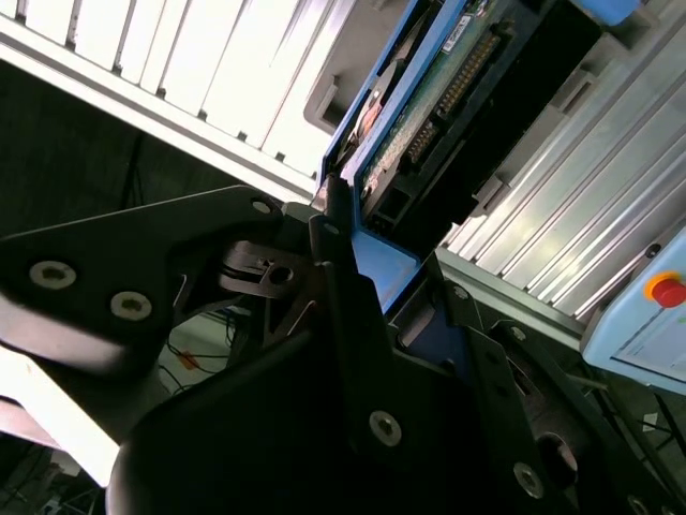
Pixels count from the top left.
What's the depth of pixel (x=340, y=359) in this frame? 74 mm
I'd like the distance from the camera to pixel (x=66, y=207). 1322 mm
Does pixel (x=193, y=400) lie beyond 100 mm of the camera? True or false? False
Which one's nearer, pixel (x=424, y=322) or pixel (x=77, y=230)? Pixel (x=77, y=230)
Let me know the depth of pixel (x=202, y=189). 1295 mm
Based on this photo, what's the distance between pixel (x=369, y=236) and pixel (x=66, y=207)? 1485 mm
